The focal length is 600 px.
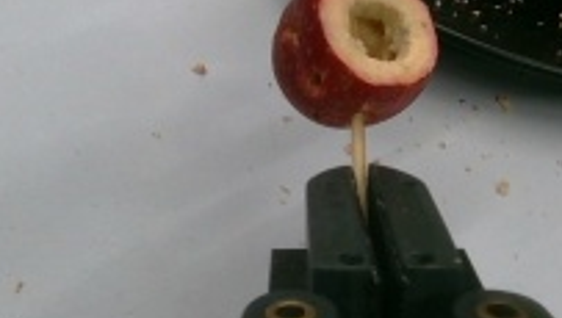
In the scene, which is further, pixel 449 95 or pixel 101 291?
pixel 449 95

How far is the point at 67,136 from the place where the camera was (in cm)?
16.7

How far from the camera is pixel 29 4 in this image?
0.658 feet

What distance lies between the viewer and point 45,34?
0.192m

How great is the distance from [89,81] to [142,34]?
0.086 feet

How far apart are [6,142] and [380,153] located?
103mm

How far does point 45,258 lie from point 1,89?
60 mm

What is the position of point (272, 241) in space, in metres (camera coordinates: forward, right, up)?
(0.152, -0.002, -0.021)

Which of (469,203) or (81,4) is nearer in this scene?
(469,203)

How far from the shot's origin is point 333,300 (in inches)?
3.00

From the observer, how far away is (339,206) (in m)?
0.093

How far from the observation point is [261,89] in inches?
7.33

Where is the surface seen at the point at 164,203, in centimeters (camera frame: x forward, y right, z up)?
(15.6, -3.0, -1.2)

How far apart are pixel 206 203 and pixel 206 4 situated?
0.276ft

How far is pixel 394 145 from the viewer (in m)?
0.177

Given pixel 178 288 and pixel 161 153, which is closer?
pixel 178 288

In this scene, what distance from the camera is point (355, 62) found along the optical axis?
0.087 meters
